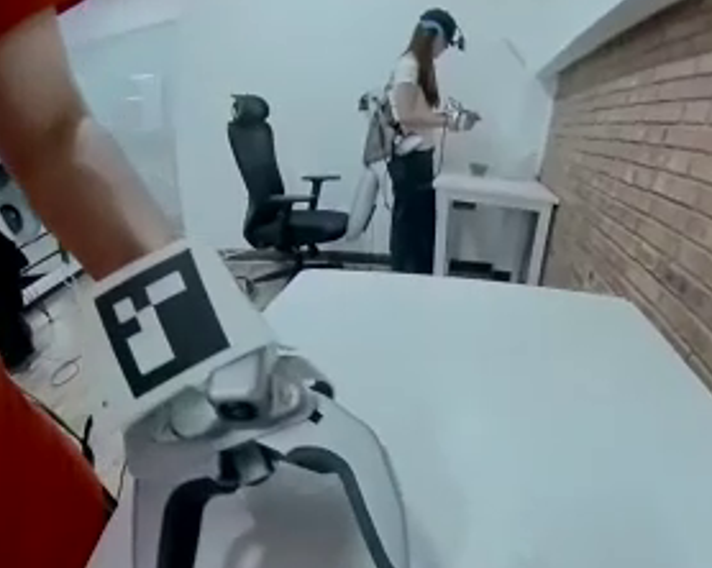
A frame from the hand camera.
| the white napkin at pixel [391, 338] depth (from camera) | not in view |
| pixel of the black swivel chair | [262, 170] |
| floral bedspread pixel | floral bedspread not visible |
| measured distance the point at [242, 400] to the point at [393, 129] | 205.6cm |
